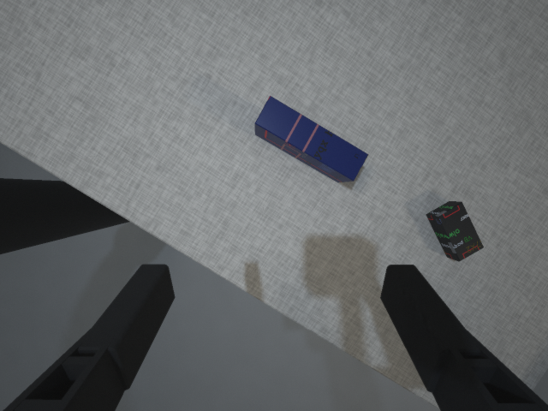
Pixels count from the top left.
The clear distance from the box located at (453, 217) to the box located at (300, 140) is 10.4 centimeters.
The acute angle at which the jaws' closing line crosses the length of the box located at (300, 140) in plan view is 29 degrees.
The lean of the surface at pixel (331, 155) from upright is 90 degrees.
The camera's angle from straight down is 5 degrees.
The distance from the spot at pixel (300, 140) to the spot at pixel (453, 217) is 18.3 centimeters.
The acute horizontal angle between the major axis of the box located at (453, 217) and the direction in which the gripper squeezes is 61 degrees.
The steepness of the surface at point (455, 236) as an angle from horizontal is 0 degrees.
